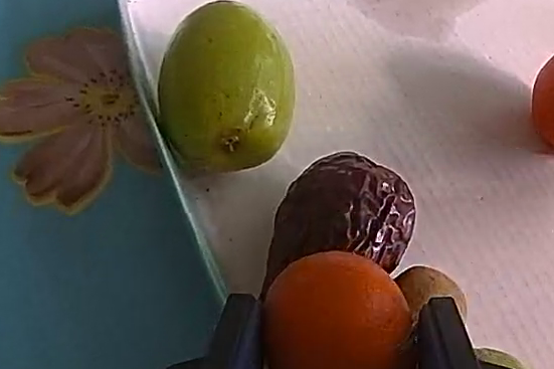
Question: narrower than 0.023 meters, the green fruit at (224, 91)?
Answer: no

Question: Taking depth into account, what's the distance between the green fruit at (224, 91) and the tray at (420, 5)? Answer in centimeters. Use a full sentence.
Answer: The distance from the green fruit at (224, 91) to the tray at (420, 5) is 10.8 centimeters.

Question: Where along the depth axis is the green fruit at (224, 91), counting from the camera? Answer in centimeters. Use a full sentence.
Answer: The camera is separated from the green fruit at (224, 91) by 15.6 centimeters.

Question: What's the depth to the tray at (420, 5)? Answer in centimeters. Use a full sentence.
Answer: The tray at (420, 5) is at a depth of 23.5 centimeters.

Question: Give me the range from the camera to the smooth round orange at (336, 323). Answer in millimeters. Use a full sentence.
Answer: The smooth round orange at (336, 323) appears at a camera distance of 112 millimeters.

